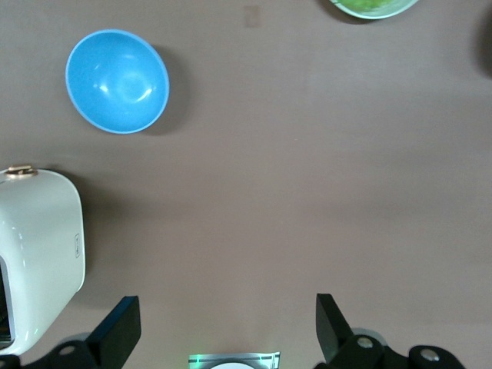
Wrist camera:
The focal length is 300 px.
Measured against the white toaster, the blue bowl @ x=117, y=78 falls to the right in the image.
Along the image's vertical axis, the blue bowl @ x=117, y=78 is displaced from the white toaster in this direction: up.
